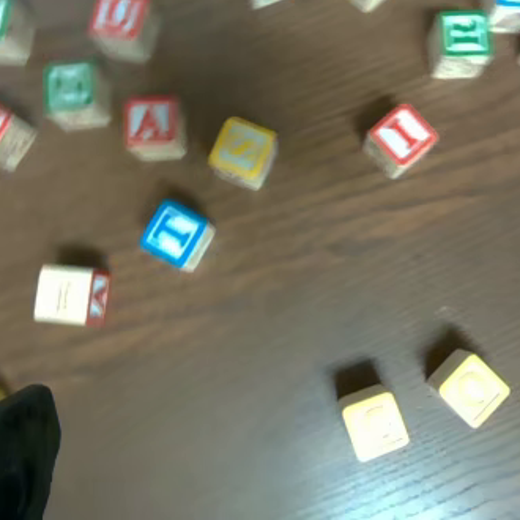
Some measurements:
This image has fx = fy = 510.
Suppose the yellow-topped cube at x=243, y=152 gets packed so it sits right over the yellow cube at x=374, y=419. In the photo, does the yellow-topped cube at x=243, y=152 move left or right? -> right
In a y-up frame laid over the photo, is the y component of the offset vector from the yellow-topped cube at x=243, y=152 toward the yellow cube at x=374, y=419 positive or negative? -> negative
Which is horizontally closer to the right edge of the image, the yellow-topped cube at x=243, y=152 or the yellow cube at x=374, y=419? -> the yellow cube
